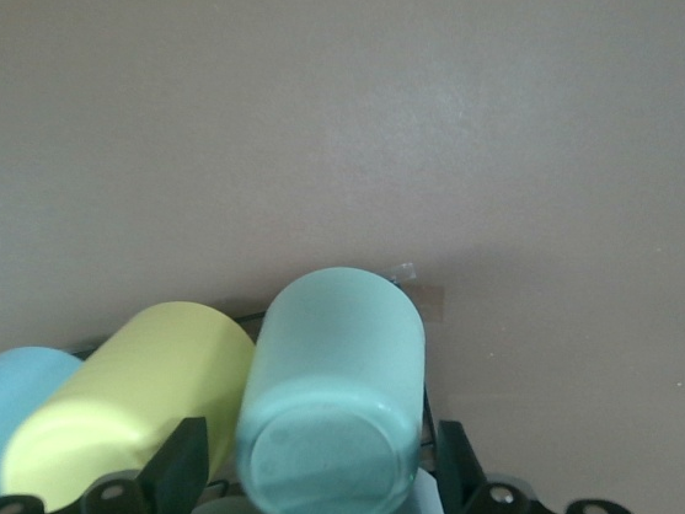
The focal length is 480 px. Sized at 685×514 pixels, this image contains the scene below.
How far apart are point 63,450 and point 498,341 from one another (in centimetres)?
23.5

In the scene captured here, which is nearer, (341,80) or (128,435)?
(128,435)

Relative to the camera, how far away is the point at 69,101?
29.2 cm

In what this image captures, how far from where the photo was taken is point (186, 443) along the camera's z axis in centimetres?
13.7

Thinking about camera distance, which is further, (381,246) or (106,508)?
(381,246)

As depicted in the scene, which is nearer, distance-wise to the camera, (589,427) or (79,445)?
(79,445)

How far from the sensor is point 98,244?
0.985 feet

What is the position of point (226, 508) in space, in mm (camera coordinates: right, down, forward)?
(-51, 110, 207)

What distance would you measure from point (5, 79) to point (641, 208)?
391 millimetres

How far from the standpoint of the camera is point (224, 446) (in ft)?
0.557

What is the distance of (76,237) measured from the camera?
300 mm

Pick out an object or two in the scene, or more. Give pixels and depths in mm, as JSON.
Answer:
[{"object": "blue cup", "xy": [9, 392], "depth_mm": 189}, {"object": "mint cup", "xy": [337, 374], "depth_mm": 140}, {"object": "yellow cup", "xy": [132, 397], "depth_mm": 148}]

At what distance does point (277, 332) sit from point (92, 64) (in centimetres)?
22.3

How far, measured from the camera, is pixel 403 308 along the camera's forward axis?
0.194 meters

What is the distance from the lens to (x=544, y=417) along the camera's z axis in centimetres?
29.6

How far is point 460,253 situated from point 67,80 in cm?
25.9

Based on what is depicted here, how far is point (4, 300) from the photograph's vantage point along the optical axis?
30.8cm

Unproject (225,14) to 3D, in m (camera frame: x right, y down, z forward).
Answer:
(-0.068, -0.142, 0.281)
